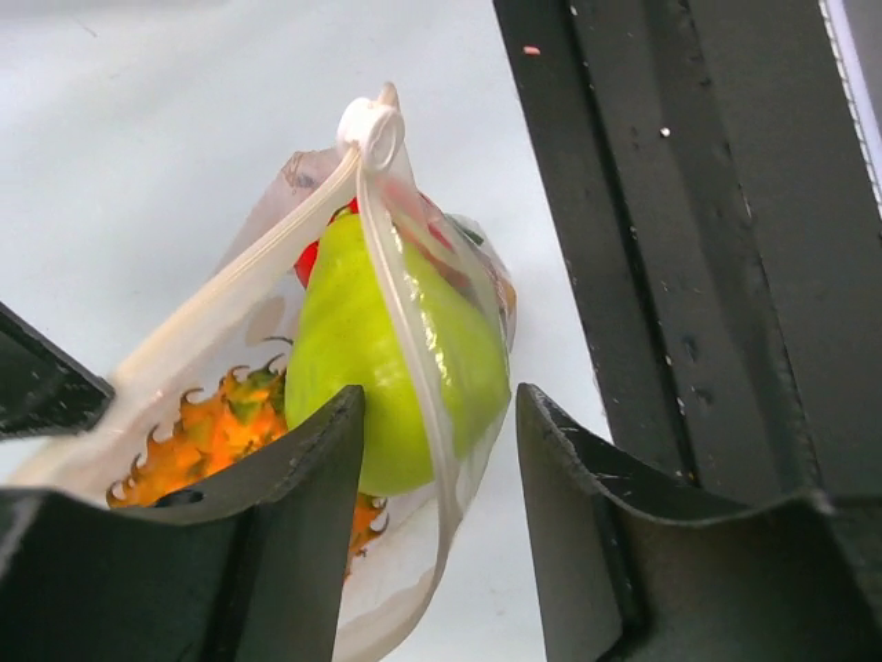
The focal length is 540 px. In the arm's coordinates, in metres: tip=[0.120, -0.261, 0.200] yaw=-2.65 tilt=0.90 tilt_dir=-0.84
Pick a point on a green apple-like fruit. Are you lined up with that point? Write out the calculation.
Green apple-like fruit: pixel (365, 352)
Spot straight below the gripper: (440, 398)
Offset right in the picture ~ -0.022 m
Offset up in the picture ~ 0.013 m
Picture right, in the arm's axes = (cos(yaw), sin(yaw)) = (cos(-2.65), sin(-2.65)) = (-0.882, -0.472)
Picture up, in the arm's axes = (-sin(yaw), cos(yaw)) = (0.472, -0.882)
Move = offset right * picture right + offset up * picture up = -0.022 * (-0.882, -0.472) + 0.013 * (0.472, -0.882) = (0.026, -0.001) m
Target = tip + move = (0.120, -0.261) + (0.026, -0.001) = (0.146, -0.262) m
Distance to move = sqrt(0.026**2 + (-0.001)**2) = 0.026 m
Lined up (within 0.02 m)? 0.026 >= 0.02, so no
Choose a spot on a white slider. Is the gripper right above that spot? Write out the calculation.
White slider: pixel (370, 127)
Spot straight below the gripper: (440, 398)
Offset right in the picture ~ -0.017 m
Offset up in the picture ~ 0.074 m
Picture right, in the arm's axes = (cos(yaw), sin(yaw)) = (cos(-2.65), sin(-2.65)) = (-0.882, -0.472)
Picture up, in the arm's axes = (-sin(yaw), cos(yaw)) = (0.472, -0.882)
Move = offset right * picture right + offset up * picture up = -0.017 * (-0.882, -0.472) + 0.074 * (0.472, -0.882) = (0.050, -0.057) m
Target = tip + move = (0.120, -0.261) + (0.050, -0.057) = (0.170, -0.318) m
Distance to move = sqrt(0.050**2 + (-0.057)**2) = 0.076 m
Lined up (within 0.02 m)? 0.076 >= 0.02, so no
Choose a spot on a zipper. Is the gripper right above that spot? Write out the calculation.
Zipper: pixel (409, 333)
Spot straight below the gripper: (440, 398)
Offset right in the picture ~ -0.008 m
Offset up in the picture ~ 0.018 m
Picture right, in the arm's axes = (cos(yaw), sin(yaw)) = (cos(-2.65), sin(-2.65)) = (-0.882, -0.472)
Picture up, in the arm's axes = (-sin(yaw), cos(yaw)) = (0.472, -0.882)
Move = offset right * picture right + offset up * picture up = -0.008 * (-0.882, -0.472) + 0.018 * (0.472, -0.882) = (0.016, -0.012) m
Target = tip + move = (0.120, -0.261) + (0.016, -0.012) = (0.136, -0.273) m
Distance to move = sqrt(0.016**2 + (-0.012)**2) = 0.02000 m
Lined up (within 0.02 m)? 0.02000 >= 0.02, so no
